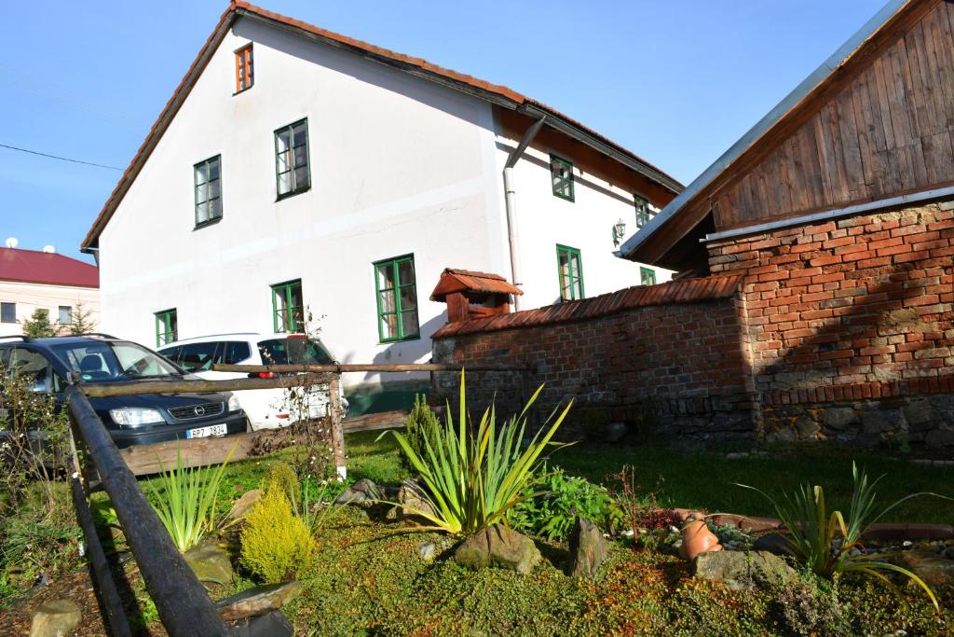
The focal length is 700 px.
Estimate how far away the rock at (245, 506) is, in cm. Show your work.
Edge pixels: (258, 489), (230, 519)
Physical size ≈ 30.0 cm
Apparent size = √((258 − 230)² + (519 − 489)²) = 41 px
Depth = focal length × physical size / apparent size = 700 × 30.0 / 41 = 512.2 cm
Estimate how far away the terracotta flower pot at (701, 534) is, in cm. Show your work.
Edge pixels: (693, 514), (708, 552)
Physical size ≈ 22.7 cm
Apparent size = √((708 − 693)² + (552 − 514)²) = 41 px
Depth = focal length × physical size / apparent size = 700 × 22.7 / 41 = 387.6 cm
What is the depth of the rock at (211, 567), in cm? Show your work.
Edge pixels: (185, 561), (230, 561)
Physical size ≈ 26.4 cm
Apparent size = 230 − 185 = 45 px
Depth = focal length × physical size / apparent size = 700 × 26.4 / 45 = 410.7 cm
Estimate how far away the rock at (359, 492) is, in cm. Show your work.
Edge pixels: (337, 499), (385, 499)
Physical size ≈ 37.2 cm
Apparent size = 385 − 337 = 48 px
Depth = focal length × physical size / apparent size = 700 × 37.2 / 48 = 542.5 cm
